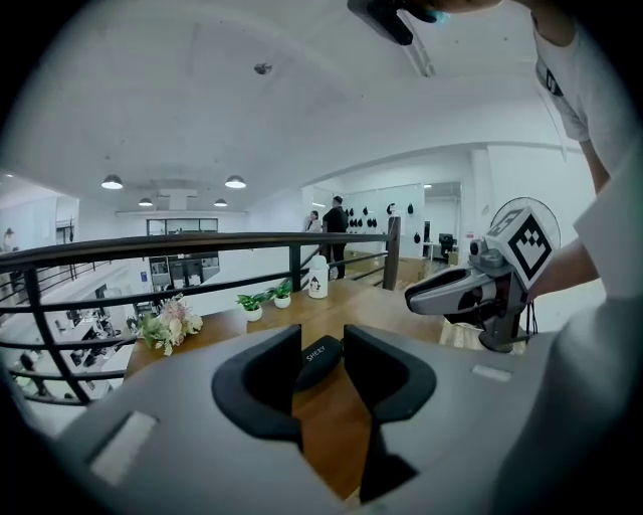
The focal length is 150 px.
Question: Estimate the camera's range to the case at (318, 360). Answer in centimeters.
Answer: About 25.4 cm

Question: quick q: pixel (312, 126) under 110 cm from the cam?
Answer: No

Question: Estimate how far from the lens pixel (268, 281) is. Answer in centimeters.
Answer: About 80.8 cm

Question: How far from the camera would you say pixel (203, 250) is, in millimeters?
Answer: About 517 mm

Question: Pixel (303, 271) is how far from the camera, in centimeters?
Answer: About 91.1 cm

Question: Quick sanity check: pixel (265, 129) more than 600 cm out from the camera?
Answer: No

